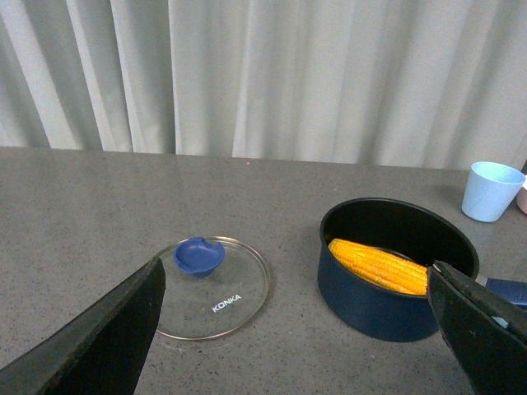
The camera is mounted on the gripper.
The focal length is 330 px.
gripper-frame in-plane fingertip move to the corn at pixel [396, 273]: Right: 13.8 cm; down: 17.7 cm.
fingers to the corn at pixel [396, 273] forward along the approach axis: 19.3 cm.
